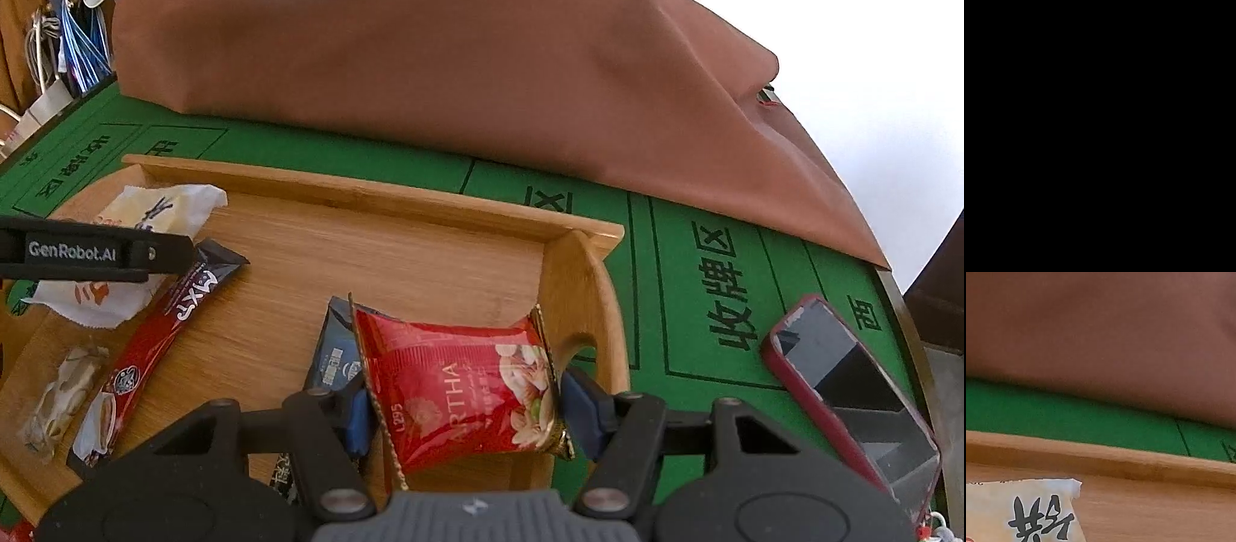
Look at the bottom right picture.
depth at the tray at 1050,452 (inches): 8.9
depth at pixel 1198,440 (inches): 13.1
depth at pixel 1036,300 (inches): 12.5
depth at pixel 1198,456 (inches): 12.5
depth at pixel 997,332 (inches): 11.9
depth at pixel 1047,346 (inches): 12.4
